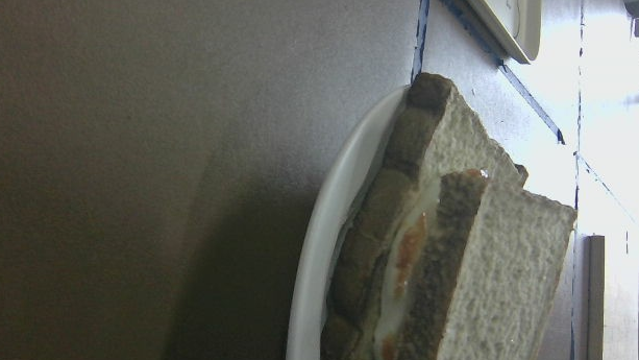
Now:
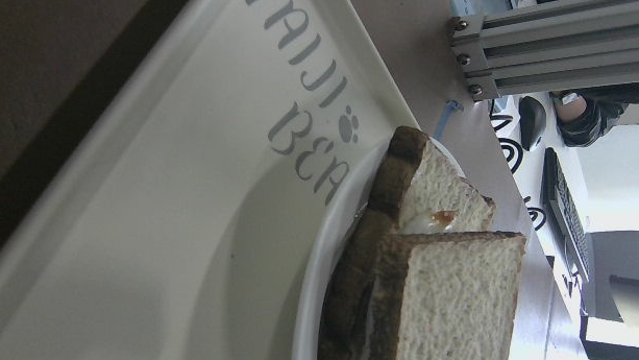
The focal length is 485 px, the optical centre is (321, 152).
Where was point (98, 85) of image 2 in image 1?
out of view
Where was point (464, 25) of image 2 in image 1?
out of view
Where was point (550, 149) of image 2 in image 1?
out of view
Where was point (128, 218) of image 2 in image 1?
out of view
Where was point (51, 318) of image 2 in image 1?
out of view
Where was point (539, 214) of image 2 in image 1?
out of view
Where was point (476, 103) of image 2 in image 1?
out of view
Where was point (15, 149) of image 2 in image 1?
out of view
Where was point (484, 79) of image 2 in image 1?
out of view
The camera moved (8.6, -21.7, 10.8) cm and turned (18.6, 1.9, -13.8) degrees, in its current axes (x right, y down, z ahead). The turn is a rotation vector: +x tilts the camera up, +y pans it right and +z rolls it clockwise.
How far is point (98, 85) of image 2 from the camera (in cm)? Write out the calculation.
In image 1: out of view, so can't triangulate
Estimated depth ≈ 14.7 cm
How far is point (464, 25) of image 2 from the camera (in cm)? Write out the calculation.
In image 1: out of view, so can't triangulate
Estimated depth ≈ 37.0 cm
